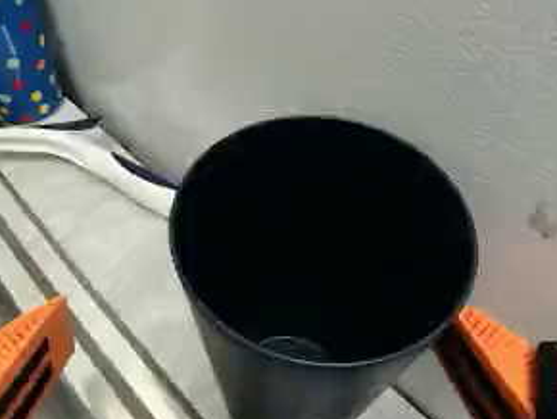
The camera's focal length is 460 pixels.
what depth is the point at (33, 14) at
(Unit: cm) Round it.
34 centimeters, roughly.

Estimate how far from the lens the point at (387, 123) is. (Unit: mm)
Its depth is about 169 millimeters.

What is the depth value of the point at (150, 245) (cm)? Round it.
That's 32 centimeters.

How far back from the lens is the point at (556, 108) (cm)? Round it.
12 centimeters.

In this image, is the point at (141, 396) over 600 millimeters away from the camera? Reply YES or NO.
NO

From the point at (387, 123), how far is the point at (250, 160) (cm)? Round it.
Roughly 5 centimeters in a straight line.

